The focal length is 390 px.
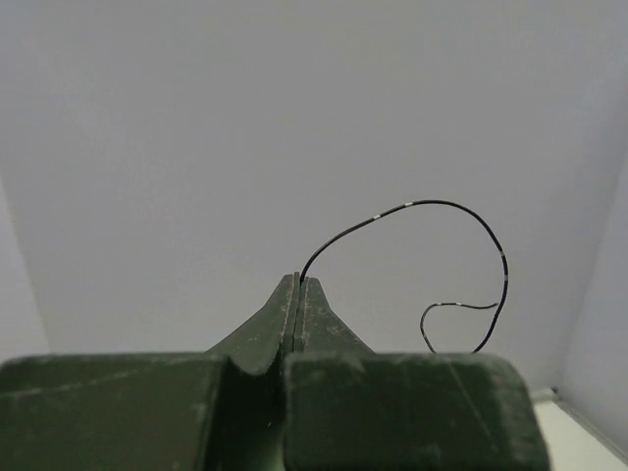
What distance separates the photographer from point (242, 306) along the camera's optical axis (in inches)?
27.80

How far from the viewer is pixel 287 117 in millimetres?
603

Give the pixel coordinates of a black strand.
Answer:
(412, 203)

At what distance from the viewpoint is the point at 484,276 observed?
84.0 centimetres

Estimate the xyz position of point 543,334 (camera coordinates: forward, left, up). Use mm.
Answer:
(968, -575, -237)

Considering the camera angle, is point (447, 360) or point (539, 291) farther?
point (539, 291)

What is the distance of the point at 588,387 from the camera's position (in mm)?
979

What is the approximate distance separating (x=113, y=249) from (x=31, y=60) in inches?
10.84

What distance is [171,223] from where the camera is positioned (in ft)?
2.02

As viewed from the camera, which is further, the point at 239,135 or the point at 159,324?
the point at 159,324

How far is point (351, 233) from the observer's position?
2.329 feet

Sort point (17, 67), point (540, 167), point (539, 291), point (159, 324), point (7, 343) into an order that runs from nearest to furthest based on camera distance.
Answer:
1. point (17, 67)
2. point (7, 343)
3. point (159, 324)
4. point (540, 167)
5. point (539, 291)

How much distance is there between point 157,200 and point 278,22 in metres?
0.32

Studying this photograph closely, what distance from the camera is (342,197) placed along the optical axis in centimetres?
68.1

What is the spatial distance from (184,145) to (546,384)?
1096 millimetres

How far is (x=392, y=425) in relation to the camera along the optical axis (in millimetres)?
30

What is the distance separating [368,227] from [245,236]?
0.740ft

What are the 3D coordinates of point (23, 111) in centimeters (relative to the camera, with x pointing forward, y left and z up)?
(50.4, 39.0, 17.2)
